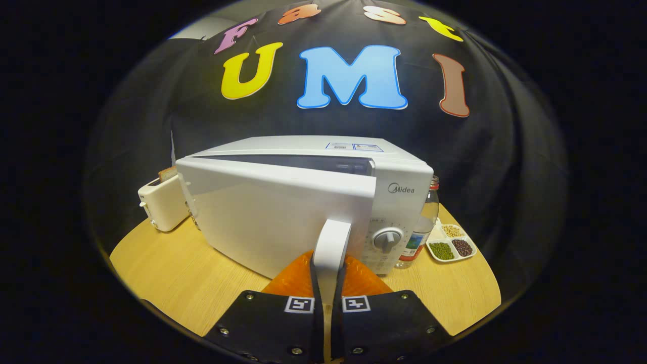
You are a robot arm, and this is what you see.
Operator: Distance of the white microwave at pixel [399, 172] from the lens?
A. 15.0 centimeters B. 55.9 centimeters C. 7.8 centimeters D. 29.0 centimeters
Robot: A.
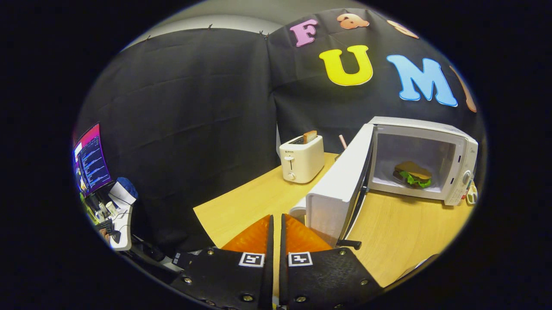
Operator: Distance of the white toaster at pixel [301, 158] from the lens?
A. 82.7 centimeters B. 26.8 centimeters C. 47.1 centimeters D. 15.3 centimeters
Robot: C.
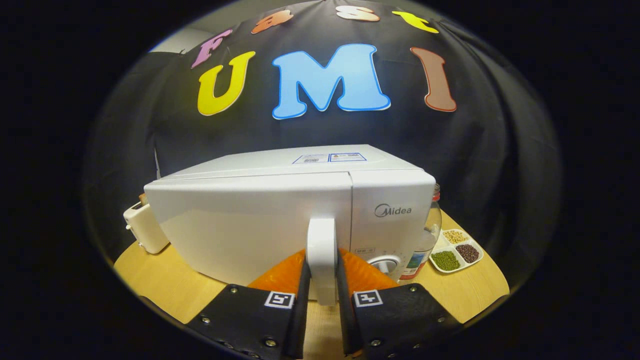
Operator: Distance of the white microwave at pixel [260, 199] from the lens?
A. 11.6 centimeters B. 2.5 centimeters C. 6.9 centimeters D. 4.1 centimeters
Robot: A.
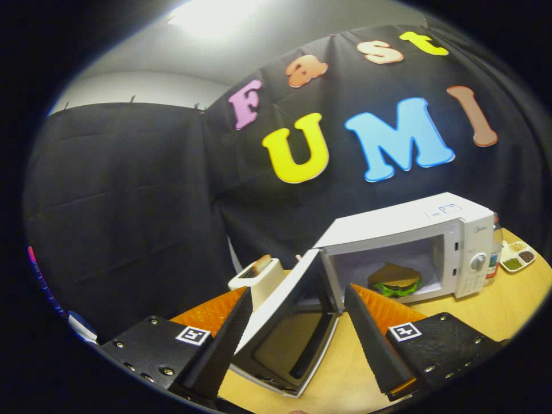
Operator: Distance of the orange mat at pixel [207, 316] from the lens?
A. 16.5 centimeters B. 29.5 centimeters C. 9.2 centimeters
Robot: C.
